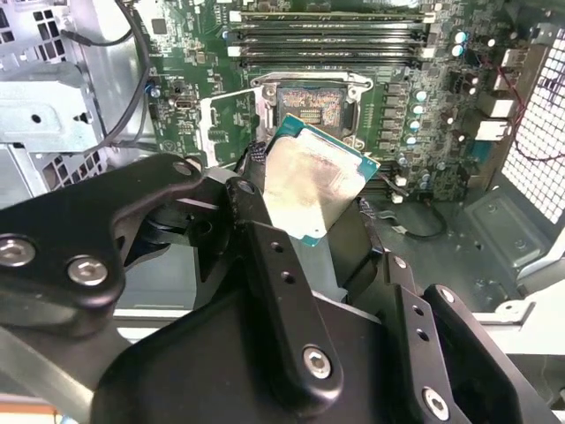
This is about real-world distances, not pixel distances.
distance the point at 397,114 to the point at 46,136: 27.5 centimetres
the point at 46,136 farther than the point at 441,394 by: 17.0 centimetres
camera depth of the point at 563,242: 22.0 centimetres
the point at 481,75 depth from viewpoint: 28.3 centimetres
